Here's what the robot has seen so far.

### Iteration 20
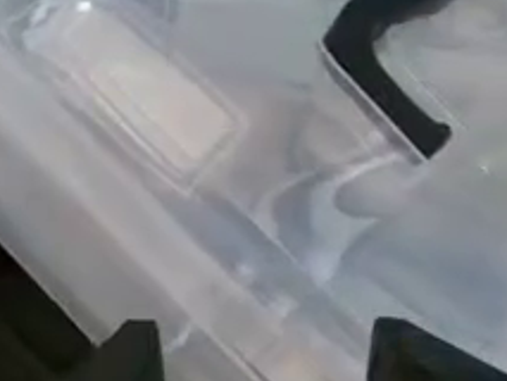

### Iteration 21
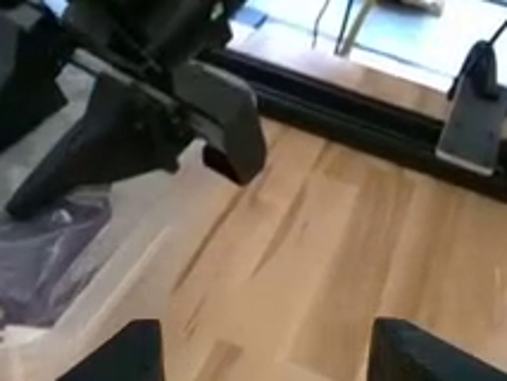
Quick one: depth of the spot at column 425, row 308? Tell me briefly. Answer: It's 55.4 centimeters away.
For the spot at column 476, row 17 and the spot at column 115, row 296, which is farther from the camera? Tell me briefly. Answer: The spot at column 476, row 17 is further away.
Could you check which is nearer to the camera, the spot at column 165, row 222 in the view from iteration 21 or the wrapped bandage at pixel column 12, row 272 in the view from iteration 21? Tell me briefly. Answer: Going with the wrapped bandage at pixel column 12, row 272 in the view from iteration 21.
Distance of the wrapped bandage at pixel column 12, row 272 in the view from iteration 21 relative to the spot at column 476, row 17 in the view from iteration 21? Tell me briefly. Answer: Roughly 338.6 centimeters.
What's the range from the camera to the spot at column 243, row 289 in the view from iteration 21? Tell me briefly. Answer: Looks like 53.2 centimeters.
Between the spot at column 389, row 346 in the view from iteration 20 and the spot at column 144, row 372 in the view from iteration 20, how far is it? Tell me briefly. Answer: It comes to 3.1 centimeters.
